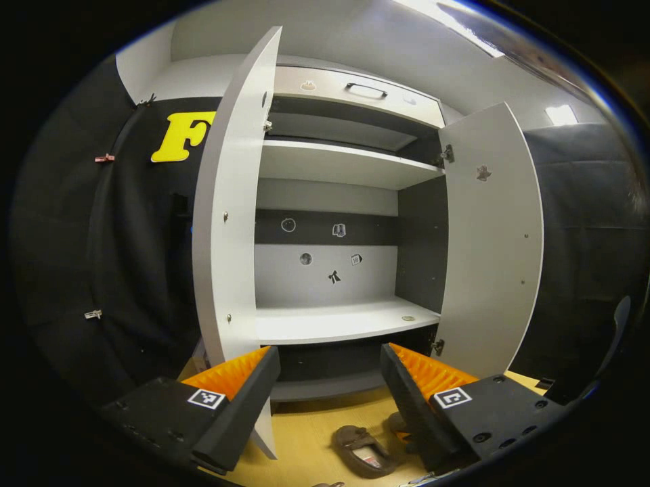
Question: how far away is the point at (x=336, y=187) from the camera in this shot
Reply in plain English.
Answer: I'd estimate 68.6 cm.

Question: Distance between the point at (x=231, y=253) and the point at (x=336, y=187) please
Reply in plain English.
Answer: They're about 54.6 cm apart.

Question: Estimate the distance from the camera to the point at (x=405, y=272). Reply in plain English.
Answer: It's 68.5 cm away.

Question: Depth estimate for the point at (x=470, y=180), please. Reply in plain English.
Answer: The point at (x=470, y=180) sits about 39.6 cm away.

